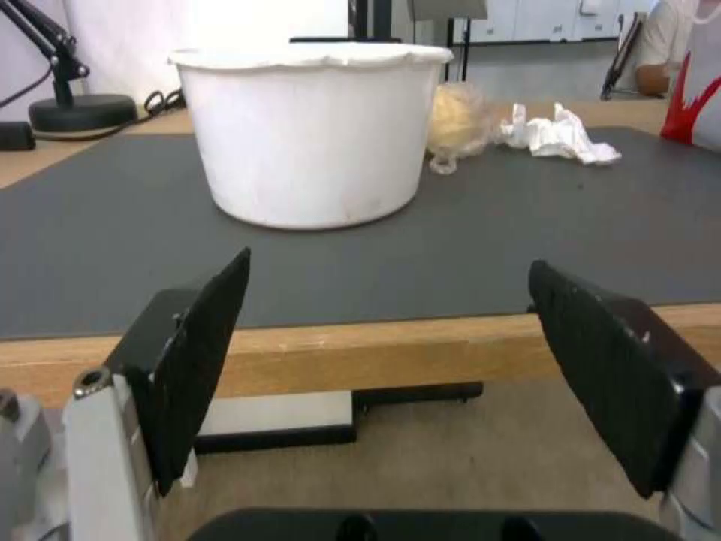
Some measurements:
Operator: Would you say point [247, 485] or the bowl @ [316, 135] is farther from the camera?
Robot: Point [247, 485], I'd say.
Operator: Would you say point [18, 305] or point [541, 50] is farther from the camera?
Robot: Point [541, 50], I'd say.
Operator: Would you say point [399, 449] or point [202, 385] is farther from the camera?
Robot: Point [399, 449], I'd say.
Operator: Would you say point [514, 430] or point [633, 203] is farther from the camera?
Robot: Point [514, 430], I'd say.
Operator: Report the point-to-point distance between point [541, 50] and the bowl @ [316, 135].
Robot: About 333.1 centimeters, straight-line.
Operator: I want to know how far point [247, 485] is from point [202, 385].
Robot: Just about 109.3 centimeters.
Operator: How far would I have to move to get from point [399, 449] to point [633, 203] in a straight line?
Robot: Around 94.7 centimeters, point to point.
